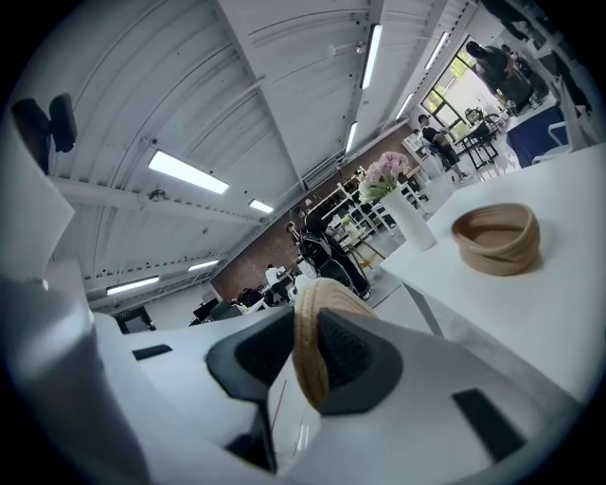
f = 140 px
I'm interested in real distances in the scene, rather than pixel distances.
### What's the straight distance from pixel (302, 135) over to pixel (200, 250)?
about 408 centimetres

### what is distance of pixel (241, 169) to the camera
about 234 centimetres

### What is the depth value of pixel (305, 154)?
about 332 centimetres

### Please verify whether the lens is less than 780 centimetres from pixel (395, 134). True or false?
true

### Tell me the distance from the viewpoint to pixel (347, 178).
about 425 centimetres

